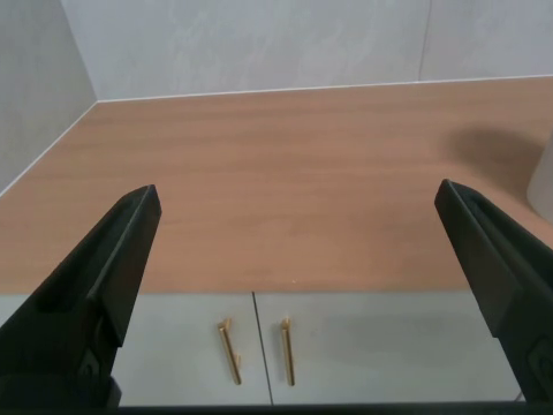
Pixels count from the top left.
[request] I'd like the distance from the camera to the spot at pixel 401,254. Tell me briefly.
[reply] 18.1 inches, roughly.
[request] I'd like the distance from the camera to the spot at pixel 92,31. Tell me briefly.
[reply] 33.0 inches, roughly.
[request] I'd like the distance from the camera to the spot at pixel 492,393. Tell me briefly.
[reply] 25.0 inches, roughly.
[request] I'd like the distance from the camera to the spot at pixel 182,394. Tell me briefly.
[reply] 25.6 inches, roughly.
